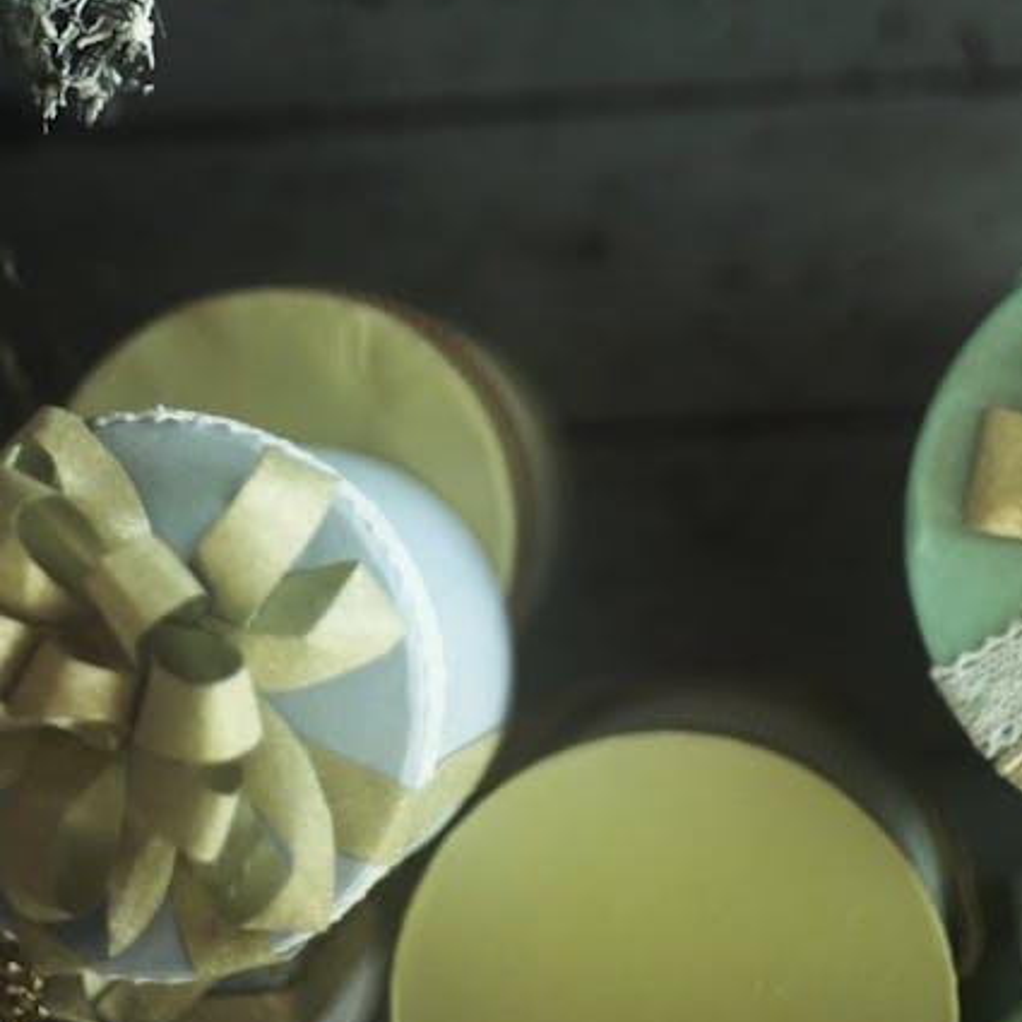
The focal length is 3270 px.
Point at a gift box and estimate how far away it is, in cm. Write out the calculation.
Pixel: (359, 400)
Edge pixels: (152, 323), (556, 486)
Size in the image = √((556 − 152)² + (486 − 323)²) = 436 px
Physical size ≈ 15.0 cm
Depth = focal length × physical size ÷ size in the image = 3270 × 15.0 ÷ 436 = 112.5 cm
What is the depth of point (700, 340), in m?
1.327
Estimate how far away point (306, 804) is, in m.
0.959
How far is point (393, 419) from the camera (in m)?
1.123
